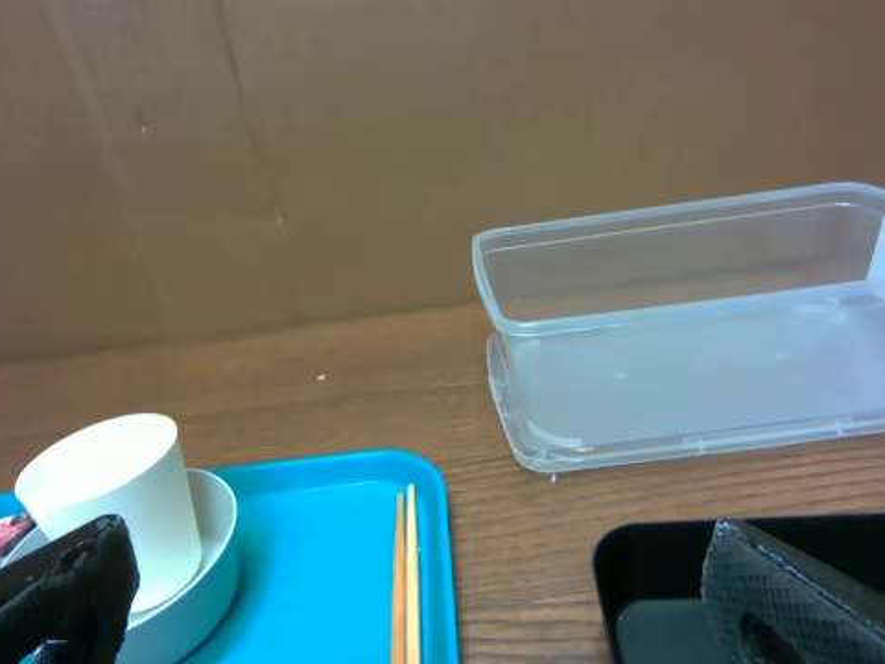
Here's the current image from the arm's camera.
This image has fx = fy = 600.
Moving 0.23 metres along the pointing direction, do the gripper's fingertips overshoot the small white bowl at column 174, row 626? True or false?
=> True
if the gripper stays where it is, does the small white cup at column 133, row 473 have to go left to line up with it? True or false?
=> False
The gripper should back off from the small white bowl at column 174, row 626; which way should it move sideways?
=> Right
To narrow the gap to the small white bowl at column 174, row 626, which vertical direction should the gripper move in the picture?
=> Down
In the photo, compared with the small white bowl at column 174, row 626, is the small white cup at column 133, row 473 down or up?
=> Up
